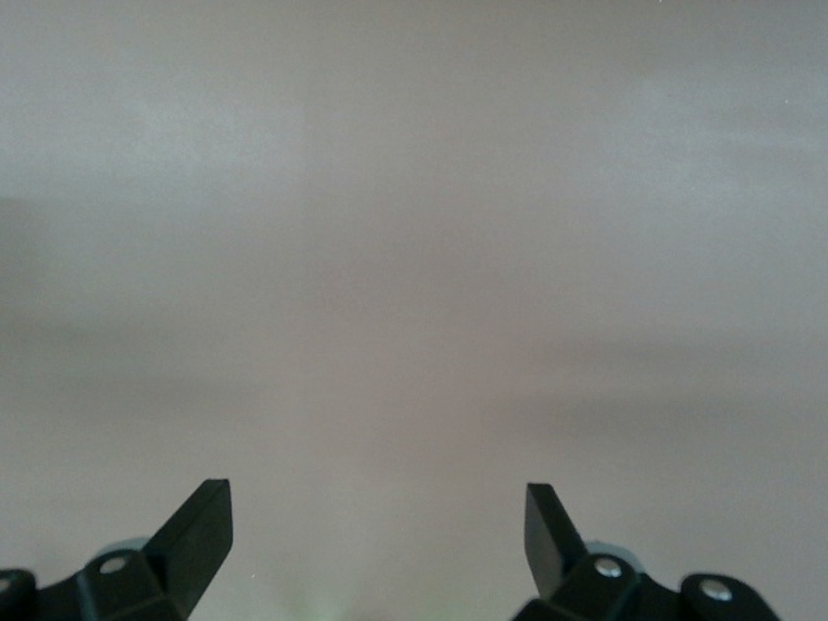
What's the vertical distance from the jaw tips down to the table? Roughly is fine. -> ~41 centimeters
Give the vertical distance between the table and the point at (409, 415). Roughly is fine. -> ~0 centimeters
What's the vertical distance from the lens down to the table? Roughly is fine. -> ~56 centimeters
